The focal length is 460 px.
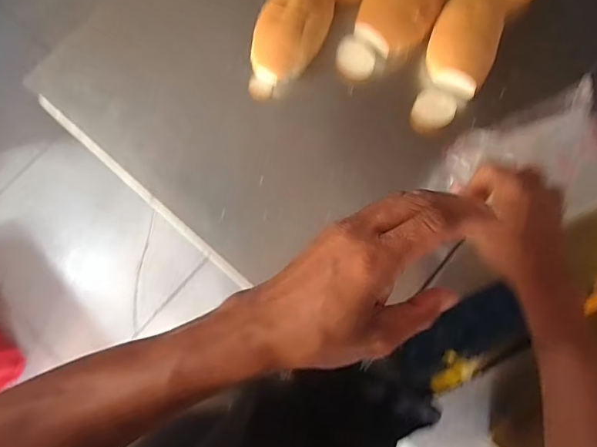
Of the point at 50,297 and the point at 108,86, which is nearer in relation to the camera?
the point at 108,86

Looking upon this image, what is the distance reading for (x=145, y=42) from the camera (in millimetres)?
639

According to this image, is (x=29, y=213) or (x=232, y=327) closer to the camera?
(x=232, y=327)

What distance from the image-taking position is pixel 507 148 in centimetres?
53.3

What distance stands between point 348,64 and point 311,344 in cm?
45.8

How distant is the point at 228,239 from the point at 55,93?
319 millimetres

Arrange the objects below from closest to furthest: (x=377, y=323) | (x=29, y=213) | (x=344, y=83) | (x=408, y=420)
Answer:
(x=377, y=323)
(x=408, y=420)
(x=344, y=83)
(x=29, y=213)

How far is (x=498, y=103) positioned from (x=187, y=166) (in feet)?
1.416

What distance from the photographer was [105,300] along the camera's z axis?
1413 mm

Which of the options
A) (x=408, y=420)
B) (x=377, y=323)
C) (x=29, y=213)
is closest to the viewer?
(x=377, y=323)

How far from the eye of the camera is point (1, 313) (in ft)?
4.646

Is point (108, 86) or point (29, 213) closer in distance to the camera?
point (108, 86)

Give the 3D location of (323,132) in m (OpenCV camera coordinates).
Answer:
(0.035, -0.127, 0.627)

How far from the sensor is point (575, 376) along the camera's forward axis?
0.336 m

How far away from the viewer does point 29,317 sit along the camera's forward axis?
141.3 cm

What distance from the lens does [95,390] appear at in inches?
11.18

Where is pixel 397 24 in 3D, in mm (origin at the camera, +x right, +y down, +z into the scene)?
(134, -269, 590)

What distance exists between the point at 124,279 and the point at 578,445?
1.292 m

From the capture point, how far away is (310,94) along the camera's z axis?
62.4cm

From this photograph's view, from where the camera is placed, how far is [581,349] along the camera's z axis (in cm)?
33.7

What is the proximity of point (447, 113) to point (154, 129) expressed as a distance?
0.403 m

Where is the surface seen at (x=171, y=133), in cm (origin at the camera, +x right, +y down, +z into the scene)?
(-17.4, -12.6, 63.7)

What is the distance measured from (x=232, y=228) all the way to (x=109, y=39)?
0.319 m
